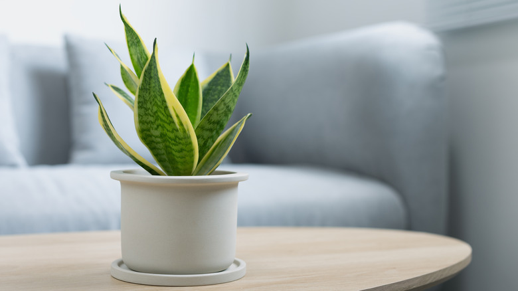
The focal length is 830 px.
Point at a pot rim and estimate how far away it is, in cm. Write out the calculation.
Location: (177, 179)
Edge pixels: (109, 175), (248, 178)
Size in pixels = √((248 - 109)² + (178 - 175)²) = 139 px
Real size ≈ 14.0 cm
Depth = focal length × real size / size in pixels = 830 × 14.0 / 139 = 83.6 cm
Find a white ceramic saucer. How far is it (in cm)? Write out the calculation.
Location: (178, 279)
Edge pixels: (112, 275), (244, 275)
Size in pixels = 244 - 112 = 132 px
Real size ≈ 13.3 cm
Depth = focal length × real size / size in pixels = 830 × 13.3 / 132 = 83.6 cm
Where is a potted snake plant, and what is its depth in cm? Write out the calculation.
Location: (181, 165)
Edge pixels: (119, 7), (183, 272)
Size in pixels = √((183 - 119)² + (272 - 7)²) = 273 px
Real size ≈ 27.7 cm
Depth = focal length × real size / size in pixels = 830 × 27.7 / 273 = 84.2 cm
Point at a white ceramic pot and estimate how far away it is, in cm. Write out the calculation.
Location: (178, 221)
Edge pixels: (121, 220), (236, 222)
Size in pixels = √((236 - 121)² + (222 - 220)²) = 115 px
Real size ≈ 11.7 cm
Depth = focal length × real size / size in pixels = 830 × 11.7 / 115 = 84.4 cm
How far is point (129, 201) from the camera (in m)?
0.852
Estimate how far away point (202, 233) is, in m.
0.840
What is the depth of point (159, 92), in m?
0.814
